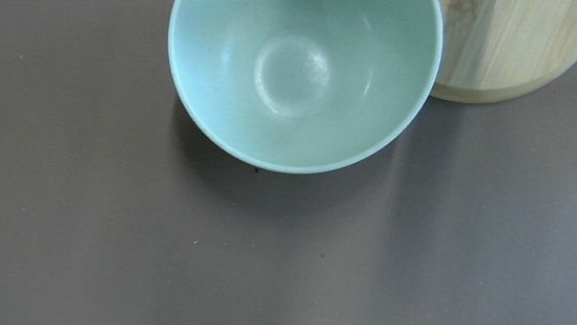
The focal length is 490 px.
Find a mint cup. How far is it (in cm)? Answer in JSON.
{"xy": [305, 65], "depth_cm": 29.0}
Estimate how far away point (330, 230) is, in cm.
29.3
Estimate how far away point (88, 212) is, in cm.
30.7
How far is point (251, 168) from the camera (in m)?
0.299
